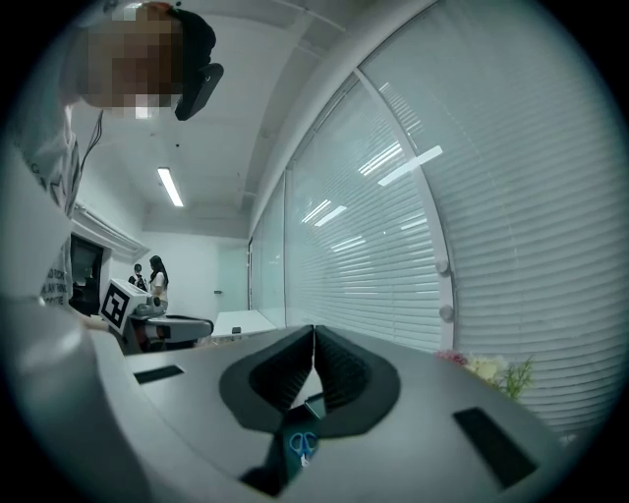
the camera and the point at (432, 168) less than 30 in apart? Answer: Yes.
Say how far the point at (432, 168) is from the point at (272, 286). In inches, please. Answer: 61.4 in.
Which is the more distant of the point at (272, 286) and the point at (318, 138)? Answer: The point at (272, 286).
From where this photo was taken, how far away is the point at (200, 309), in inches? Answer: 117.6 in.
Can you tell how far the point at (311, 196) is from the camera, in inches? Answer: 36.7 in.
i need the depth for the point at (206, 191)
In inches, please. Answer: 117.4 in.
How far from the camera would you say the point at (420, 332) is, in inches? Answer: 13.0 in.
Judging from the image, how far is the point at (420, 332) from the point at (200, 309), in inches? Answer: 170.4 in.
